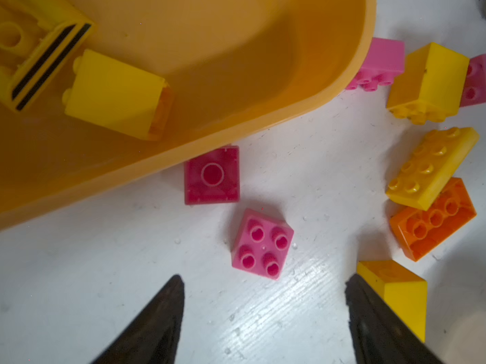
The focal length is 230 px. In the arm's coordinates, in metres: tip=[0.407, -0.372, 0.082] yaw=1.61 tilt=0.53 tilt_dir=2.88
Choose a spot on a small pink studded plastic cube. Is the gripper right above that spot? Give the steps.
Small pink studded plastic cube: at (260, 249)
Going straight down, the gripper lands at: (249, 244)
Offset right in the image ≈ 0.007 m
Offset up in the image ≈ -0.003 m
Image right, in the arm's axes = (cos(yaw), sin(yaw)) = (cos(1.61), sin(1.61)) = (-0.039, 0.999)
Image up, in the arm's axes = (-sin(yaw), cos(yaw)) = (-0.999, -0.039)
Move = offset right * image right + offset up * image up = 0.007 * (-0.039, 0.999) + (-0.003) * (-0.999, -0.039) = (0.003, 0.007) m
New position = tip + move = (0.407, -0.372) + (0.003, 0.007) = (0.410, -0.365) m
Distance to move = sqrt(0.003^2 + 0.007^2) = 0.008 m
Lined up (within 0.02 m)? 0.008 < 0.02, so yes
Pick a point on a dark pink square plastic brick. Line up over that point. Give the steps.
Dark pink square plastic brick: at (212, 170)
Going straight down, the gripper lands at: (249, 244)
Offset right in the image ≈ -0.022 m
Offset up in the image ≈ 0.044 m
Image right, in the arm's axes = (cos(yaw), sin(yaw)) = (cos(1.61), sin(1.61)) = (-0.039, 0.999)
Image up, in the arm's axes = (-sin(yaw), cos(yaw)) = (-0.999, -0.039)
Move = offset right * image right + offset up * image up = -0.022 * (-0.039, 0.999) + 0.044 * (-0.999, -0.039) = (-0.043, -0.024) m
New position = tip + move = (0.407, -0.372) + (-0.043, -0.024) = (0.364, -0.396) m
Distance to move = sqrt((-0.043)^2 + (-0.024)^2) = 0.049 m
Lined up already (within 0.02 m)? 0.049 >= 0.02, so no
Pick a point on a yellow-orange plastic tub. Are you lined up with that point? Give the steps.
Yellow-orange plastic tub: at (253, 30)
Going straight down, the gripper lands at: (249, 244)
Offset right in the image ≈ 0.004 m
Offset up in the image ≈ 0.132 m
Image right, in the arm's axes = (cos(yaw), sin(yaw)) = (cos(1.61), sin(1.61)) = (-0.039, 0.999)
Image up, in the arm's axes = (-sin(yaw), cos(yaw)) = (-0.999, -0.039)
Move = offset right * image right + offset up * image up = 0.004 * (-0.039, 0.999) + 0.132 * (-0.999, -0.039) = (-0.132, -0.001) m
New position = tip + move = (0.407, -0.372) + (-0.132, -0.001) = (0.275, -0.373) m
Distance to move = sqrt((-0.132)^2 + (-0.001)^2) = 0.132 m
Lined up (within 0.02 m)? 0.132 >= 0.02, so no
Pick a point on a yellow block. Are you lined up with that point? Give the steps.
Yellow block: at (426, 90)
Going straight down, the gripper lands at: (249, 244)
Offset right in the image ≈ 0.116 m
Offset up in the image ≈ 0.092 m
Image right, in the arm's axes = (cos(yaw), sin(yaw)) = (cos(1.61), sin(1.61)) = (-0.039, 0.999)
Image up, in the arm's axes = (-sin(yaw), cos(yaw)) = (-0.999, -0.039)
Move = offset right * image right + offset up * image up = 0.116 * (-0.039, 0.999) + 0.092 * (-0.999, -0.039) = (-0.096, 0.112) m
New position = tip + move = (0.407, -0.372) + (-0.096, 0.112) = (0.311, -0.260) m
Distance to move = sqrt((-0.096)^2 + 0.112^2) = 0.148 m
Lined up (within 0.02 m)? 0.148 >= 0.02, so no
